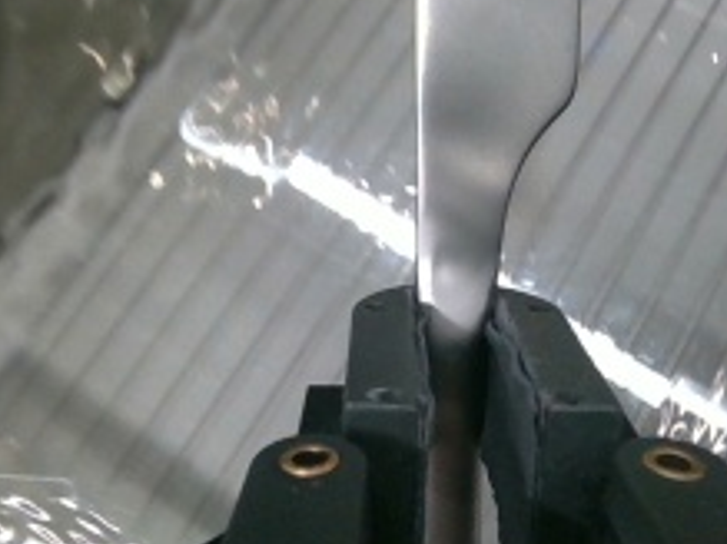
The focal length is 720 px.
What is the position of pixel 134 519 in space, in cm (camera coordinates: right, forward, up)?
(-5.0, 15.8, -5.4)

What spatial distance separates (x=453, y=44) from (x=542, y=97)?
0.038 feet

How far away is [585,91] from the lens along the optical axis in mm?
177

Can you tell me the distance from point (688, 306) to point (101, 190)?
0.465 feet

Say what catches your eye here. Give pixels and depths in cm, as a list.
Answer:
- flat steel knife (489, 111): 8.1 cm

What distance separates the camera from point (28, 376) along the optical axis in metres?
0.169

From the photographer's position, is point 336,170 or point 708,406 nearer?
point 708,406

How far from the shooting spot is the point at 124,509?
0.158 meters

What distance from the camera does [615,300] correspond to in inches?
6.32

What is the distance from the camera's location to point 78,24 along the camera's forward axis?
0.195 meters

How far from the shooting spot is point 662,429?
15.1 cm

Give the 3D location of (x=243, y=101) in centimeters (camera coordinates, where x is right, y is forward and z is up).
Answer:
(-3.0, 18.3, 4.3)

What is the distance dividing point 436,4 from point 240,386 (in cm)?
10.6

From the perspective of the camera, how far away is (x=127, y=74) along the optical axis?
18.9cm

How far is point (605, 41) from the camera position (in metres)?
0.181

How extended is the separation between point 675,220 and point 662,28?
0.170ft

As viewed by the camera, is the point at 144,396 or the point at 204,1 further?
the point at 204,1
